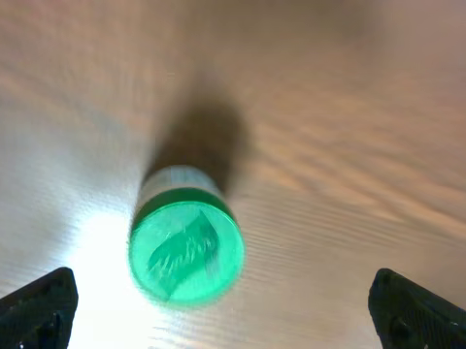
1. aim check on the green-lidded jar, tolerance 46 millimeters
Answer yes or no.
yes
